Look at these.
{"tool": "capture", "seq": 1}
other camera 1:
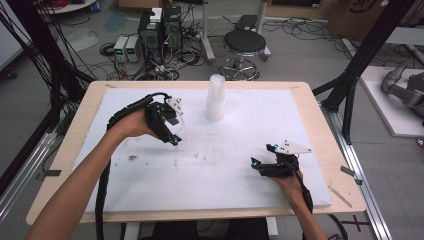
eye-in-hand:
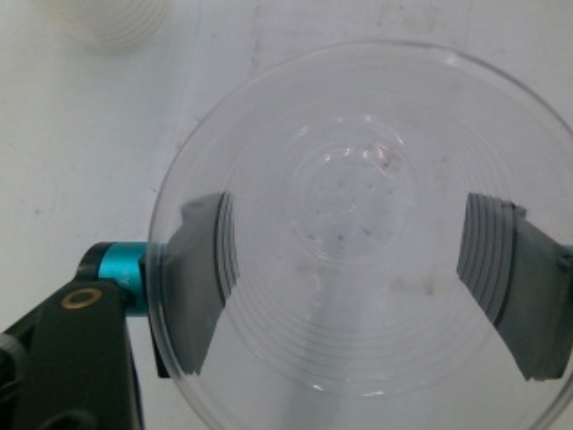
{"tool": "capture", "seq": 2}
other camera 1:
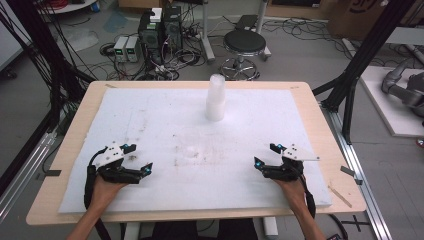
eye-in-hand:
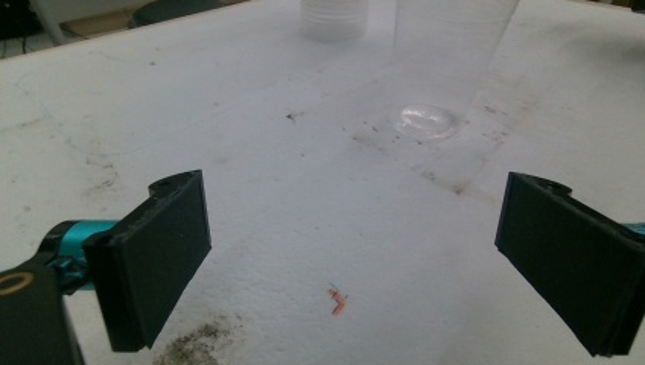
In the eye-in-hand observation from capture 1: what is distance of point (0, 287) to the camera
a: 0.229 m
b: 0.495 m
a
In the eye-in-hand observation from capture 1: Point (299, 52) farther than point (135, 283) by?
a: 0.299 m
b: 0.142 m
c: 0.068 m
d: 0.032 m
b
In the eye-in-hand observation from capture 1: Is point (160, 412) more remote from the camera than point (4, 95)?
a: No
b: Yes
a
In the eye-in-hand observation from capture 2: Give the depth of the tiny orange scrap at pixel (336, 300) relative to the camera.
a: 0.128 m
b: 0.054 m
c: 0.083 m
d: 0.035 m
a
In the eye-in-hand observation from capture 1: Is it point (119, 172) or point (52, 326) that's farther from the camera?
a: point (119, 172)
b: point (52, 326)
a
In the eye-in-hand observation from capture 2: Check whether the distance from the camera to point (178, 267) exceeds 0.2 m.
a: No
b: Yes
a
